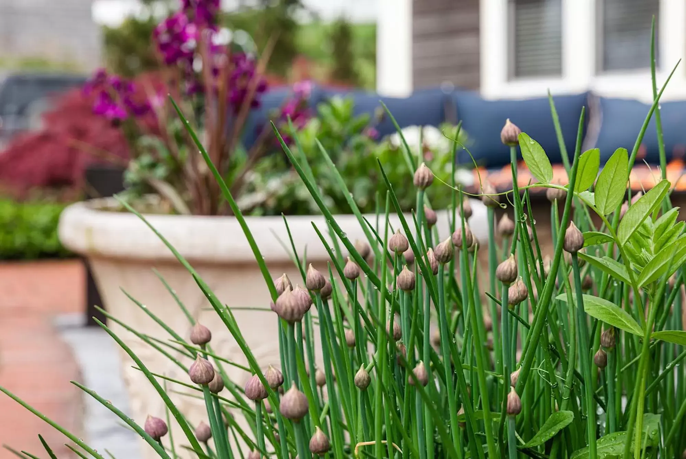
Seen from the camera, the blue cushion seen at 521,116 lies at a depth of 428.2 centimetres.
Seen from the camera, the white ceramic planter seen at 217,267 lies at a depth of 135.0 centimetres.
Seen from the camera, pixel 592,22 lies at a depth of 470.3 centimetres.
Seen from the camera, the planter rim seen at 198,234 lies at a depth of 133.8 centimetres.
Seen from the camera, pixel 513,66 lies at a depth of 508.8 centimetres.
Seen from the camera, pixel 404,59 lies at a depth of 550.9 centimetres.
